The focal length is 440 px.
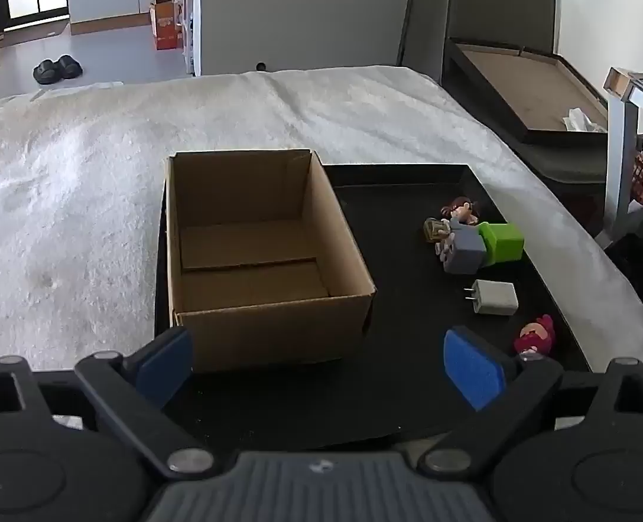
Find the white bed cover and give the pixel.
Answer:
(30, 199)

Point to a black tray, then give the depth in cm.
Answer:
(402, 306), 44.3 cm

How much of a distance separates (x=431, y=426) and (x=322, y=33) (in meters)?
1.734

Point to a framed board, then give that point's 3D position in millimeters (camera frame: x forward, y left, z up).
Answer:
[532, 93], at (886, -495, 381)

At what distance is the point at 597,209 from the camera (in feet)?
2.710

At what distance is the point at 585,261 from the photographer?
1.685 ft

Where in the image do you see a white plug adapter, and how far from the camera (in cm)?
[497,299], 44.2 cm

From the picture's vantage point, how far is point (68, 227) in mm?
467

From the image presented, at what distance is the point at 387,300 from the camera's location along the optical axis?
448 mm

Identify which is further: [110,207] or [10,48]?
[10,48]

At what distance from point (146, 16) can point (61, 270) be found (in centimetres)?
262.8

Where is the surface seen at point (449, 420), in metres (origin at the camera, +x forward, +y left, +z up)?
(0.358, -0.112, -0.141)

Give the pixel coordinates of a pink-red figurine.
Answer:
(538, 336)

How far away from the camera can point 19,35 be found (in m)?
2.266

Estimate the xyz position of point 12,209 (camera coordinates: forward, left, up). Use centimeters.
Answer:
(48.0, 41.4, 6.0)

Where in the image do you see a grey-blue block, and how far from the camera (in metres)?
[464, 251], 0.458 metres

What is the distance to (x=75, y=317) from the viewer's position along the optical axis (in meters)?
0.378

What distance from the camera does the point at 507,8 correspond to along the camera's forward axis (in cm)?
93.1

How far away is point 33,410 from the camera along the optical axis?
0.066 metres

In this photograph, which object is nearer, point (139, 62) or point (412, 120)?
point (412, 120)

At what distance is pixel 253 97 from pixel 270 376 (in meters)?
0.558

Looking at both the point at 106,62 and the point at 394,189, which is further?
the point at 106,62

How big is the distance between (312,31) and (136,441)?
6.187 ft
